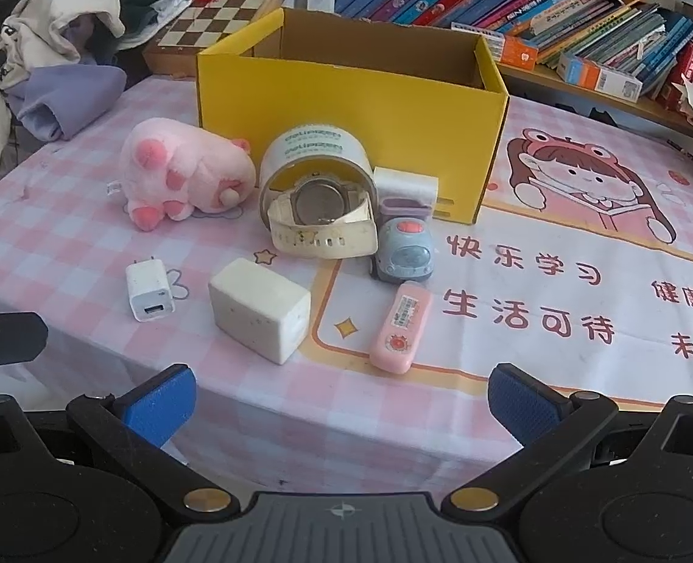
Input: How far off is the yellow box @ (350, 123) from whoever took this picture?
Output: Approx. 0.330m.
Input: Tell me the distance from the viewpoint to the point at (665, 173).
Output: Approx. 0.522m.
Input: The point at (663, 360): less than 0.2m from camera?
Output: No.
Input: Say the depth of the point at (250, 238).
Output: Approx. 0.342m.
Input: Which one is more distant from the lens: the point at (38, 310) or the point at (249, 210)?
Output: The point at (249, 210).
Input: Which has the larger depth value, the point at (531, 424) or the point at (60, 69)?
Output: The point at (60, 69).
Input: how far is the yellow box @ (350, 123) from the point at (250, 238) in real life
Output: Approx. 0.116m.
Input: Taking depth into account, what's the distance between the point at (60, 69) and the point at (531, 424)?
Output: Approx. 0.610m.
